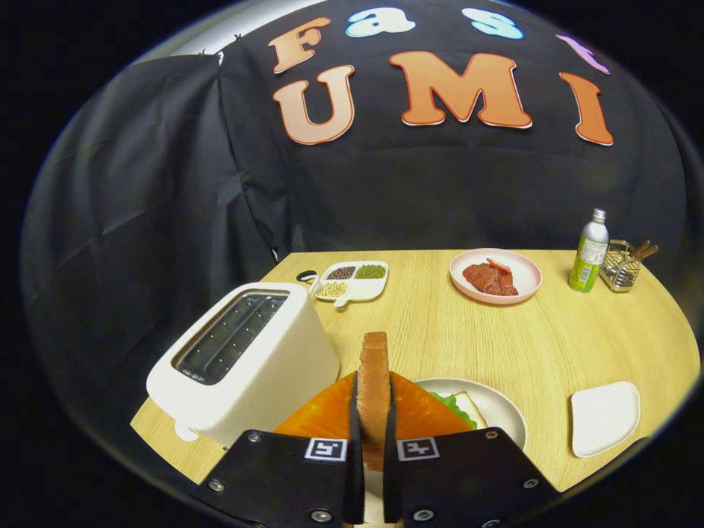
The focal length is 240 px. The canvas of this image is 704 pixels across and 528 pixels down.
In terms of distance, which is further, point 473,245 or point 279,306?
point 473,245

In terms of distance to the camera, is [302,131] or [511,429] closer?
[511,429]

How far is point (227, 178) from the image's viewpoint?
32.07 inches

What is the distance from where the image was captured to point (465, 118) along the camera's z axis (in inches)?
19.33

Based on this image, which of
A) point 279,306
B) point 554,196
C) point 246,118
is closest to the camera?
point 279,306

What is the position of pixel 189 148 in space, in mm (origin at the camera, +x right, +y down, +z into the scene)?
(-611, -489, 651)

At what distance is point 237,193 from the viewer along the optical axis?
33.88 inches

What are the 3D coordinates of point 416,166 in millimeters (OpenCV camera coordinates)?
(181, -328, 640)

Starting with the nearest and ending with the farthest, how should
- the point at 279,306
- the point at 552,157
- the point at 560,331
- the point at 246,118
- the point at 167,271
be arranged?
the point at 279,306 → the point at 560,331 → the point at 552,157 → the point at 167,271 → the point at 246,118

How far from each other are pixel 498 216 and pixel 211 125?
1.098 m

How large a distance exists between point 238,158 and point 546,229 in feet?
3.717

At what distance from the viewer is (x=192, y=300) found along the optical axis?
755mm

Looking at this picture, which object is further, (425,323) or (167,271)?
(167,271)

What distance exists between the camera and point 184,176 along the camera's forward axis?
0.668m

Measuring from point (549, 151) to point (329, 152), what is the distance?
0.679 m

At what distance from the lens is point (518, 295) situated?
1.211ft

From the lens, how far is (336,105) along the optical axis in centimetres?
61.3

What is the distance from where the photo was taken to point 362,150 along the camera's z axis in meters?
0.681

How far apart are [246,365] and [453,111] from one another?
739mm

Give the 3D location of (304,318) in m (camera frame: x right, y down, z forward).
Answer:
(-0.049, 0.062, 0.238)

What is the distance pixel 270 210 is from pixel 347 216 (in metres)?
0.348

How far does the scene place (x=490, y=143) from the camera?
1.664 feet

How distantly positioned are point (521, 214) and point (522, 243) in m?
0.105
